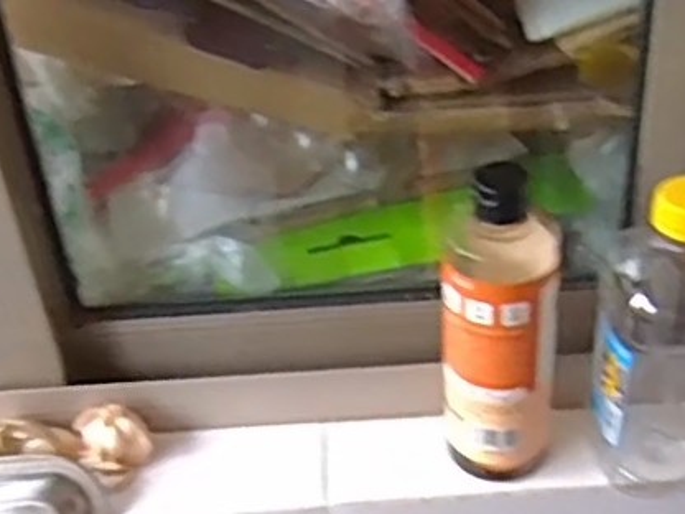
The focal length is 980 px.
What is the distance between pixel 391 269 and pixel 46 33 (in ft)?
0.913

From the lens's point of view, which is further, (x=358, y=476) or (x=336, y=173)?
(x=336, y=173)

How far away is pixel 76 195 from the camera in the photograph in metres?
0.693

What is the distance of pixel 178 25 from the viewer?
24.42 inches

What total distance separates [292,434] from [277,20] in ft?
0.883

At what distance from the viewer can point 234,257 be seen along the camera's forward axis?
675 mm

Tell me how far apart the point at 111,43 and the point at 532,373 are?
0.341 metres

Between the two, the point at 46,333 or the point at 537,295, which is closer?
the point at 537,295

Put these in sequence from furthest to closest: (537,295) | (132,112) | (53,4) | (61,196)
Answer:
(132,112)
(61,196)
(53,4)
(537,295)

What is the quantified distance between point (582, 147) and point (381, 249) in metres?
0.204

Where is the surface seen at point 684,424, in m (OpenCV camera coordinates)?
(0.222, 0.109, 0.641)

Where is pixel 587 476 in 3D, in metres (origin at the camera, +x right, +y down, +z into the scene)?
(0.152, 0.137, 0.613)

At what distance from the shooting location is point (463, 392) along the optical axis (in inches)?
23.19

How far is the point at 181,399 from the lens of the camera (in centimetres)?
66.8

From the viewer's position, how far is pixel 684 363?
641 mm

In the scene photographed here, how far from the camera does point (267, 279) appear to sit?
2.257 feet

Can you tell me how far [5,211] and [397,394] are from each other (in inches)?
10.87

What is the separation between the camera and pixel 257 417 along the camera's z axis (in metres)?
0.669

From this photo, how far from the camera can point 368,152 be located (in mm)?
706

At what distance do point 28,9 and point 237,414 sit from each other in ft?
0.979

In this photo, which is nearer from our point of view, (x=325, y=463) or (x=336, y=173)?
(x=325, y=463)

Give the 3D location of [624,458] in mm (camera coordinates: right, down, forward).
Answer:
(178, 128, 622)

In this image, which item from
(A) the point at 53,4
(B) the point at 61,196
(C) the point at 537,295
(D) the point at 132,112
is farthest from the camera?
(D) the point at 132,112
